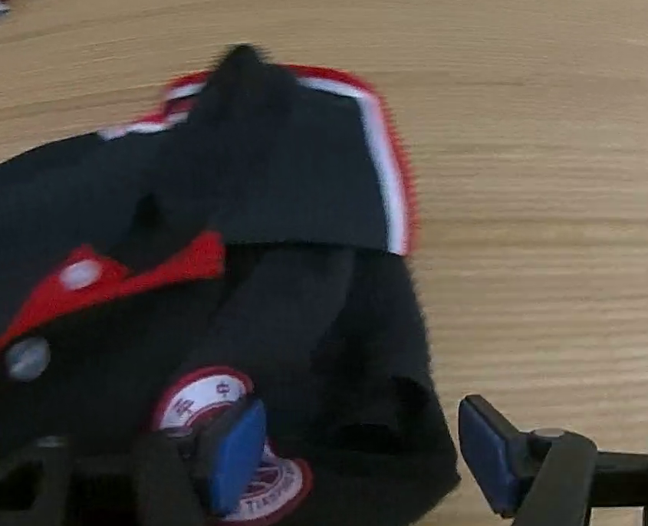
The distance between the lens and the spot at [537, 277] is 249mm.
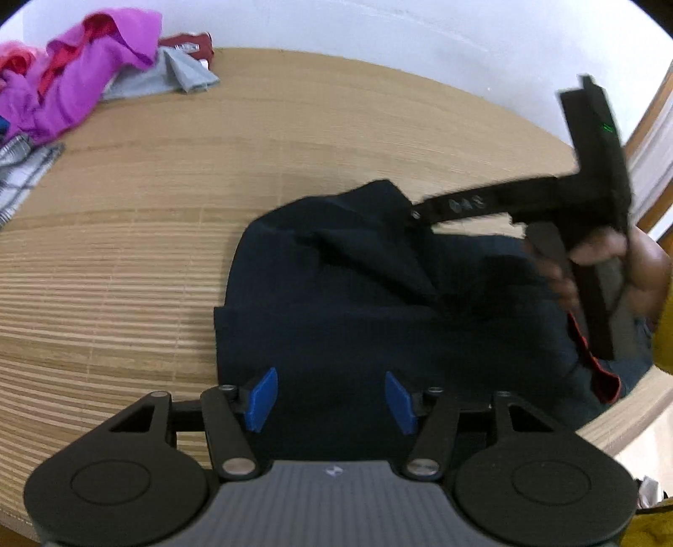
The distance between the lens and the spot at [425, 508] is 48mm.
